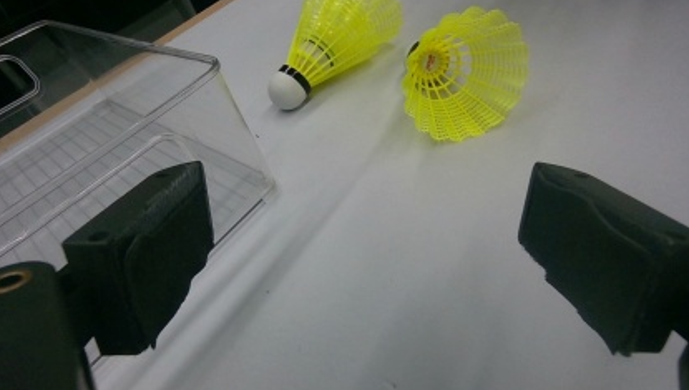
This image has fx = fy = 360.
Input: What depth would a depth sensor at the camera report for pixel (x=527, y=341)? Answer in meters. No need to be exact. Digits only.
Output: 0.13
Input: What depth would a depth sensor at the camera report for pixel (x=596, y=291)? Answer in meters. No need to be exact. Digits only.
Output: 0.07
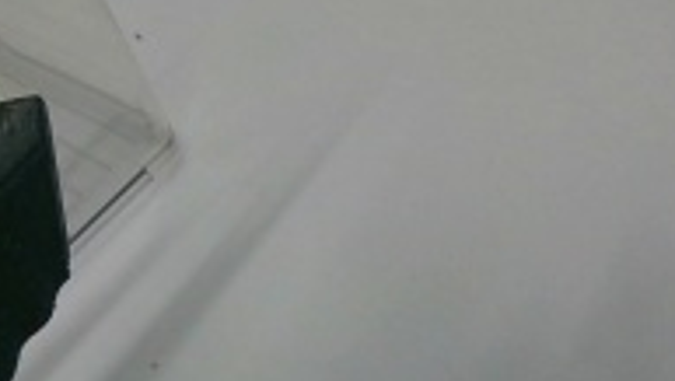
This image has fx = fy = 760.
Input: What depth would a depth sensor at the camera report for pixel (x=442, y=127)? Answer in meters. No need to be exact. Digits only.
Output: 0.19
Input: What depth would a depth sensor at the camera report for pixel (x=320, y=152)? Answer in meters. No need to be exact. Digits only.
Output: 0.19
